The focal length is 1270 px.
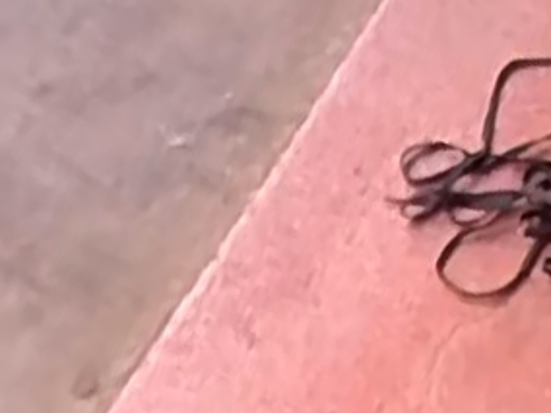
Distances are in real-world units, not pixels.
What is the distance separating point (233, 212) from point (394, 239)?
143 millimetres

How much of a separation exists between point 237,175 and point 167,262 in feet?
0.32

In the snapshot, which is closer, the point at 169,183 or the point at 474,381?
the point at 474,381

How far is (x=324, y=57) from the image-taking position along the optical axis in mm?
1168

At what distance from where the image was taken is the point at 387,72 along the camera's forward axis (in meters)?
1.11

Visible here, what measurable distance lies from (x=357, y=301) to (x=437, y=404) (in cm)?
10.4

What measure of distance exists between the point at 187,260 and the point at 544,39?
1.229ft

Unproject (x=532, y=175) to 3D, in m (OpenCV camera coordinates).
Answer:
(0.210, -0.025, 1.024)

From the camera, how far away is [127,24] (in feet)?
3.80

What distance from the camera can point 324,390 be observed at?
0.99m

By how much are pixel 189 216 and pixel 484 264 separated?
250 millimetres

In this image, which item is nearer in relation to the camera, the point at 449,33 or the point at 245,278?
the point at 245,278

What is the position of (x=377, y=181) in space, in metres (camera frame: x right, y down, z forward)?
(0.083, -0.020, 1.041)

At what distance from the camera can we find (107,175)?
1110mm

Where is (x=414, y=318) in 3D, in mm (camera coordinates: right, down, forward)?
(107, 87, 986)

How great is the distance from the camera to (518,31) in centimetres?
112.6

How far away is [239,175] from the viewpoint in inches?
42.93

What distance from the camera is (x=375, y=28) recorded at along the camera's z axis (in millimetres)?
1139

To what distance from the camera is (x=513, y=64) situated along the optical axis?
1116 millimetres

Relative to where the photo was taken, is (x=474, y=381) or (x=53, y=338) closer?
(x=474, y=381)

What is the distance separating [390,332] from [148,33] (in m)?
0.37
